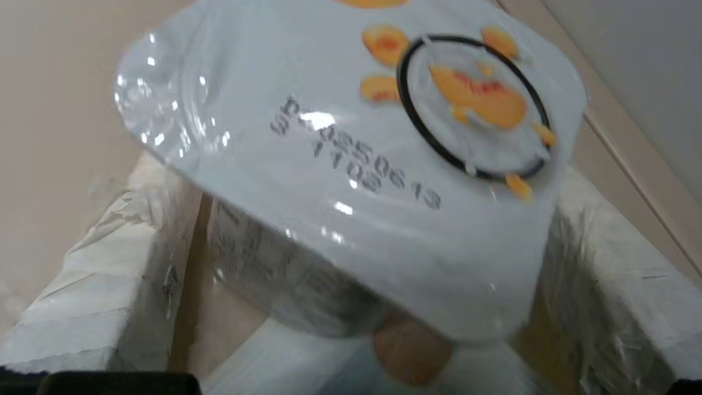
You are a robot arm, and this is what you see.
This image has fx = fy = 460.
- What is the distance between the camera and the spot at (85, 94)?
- Approximately 0.120 m
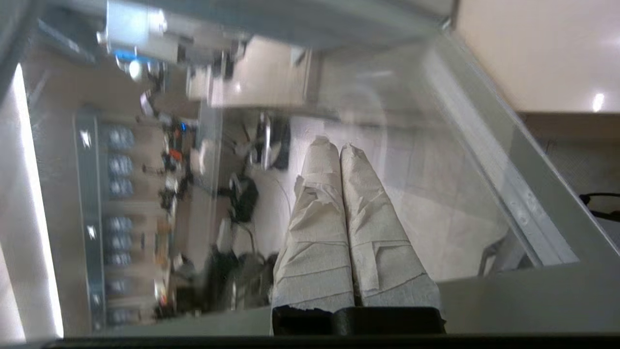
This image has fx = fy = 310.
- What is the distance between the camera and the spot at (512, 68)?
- Approximately 0.342 m
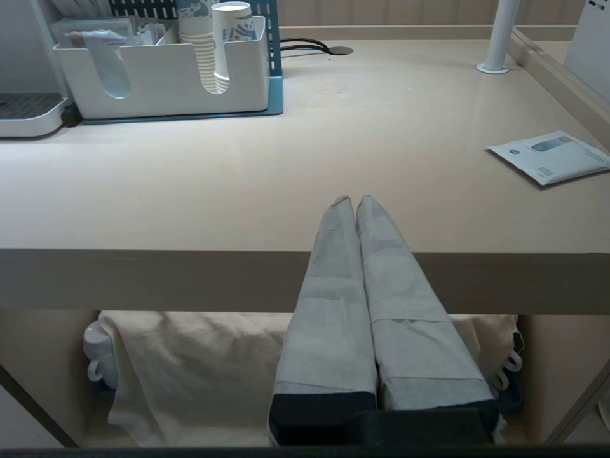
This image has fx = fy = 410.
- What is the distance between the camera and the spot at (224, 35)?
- Approximately 0.567 m
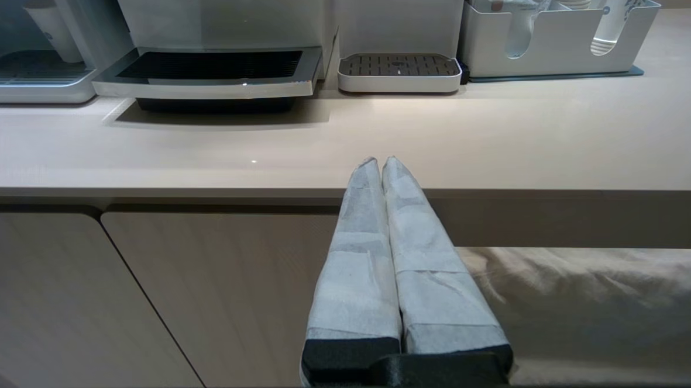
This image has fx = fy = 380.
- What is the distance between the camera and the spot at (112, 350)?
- Approximately 0.693 m
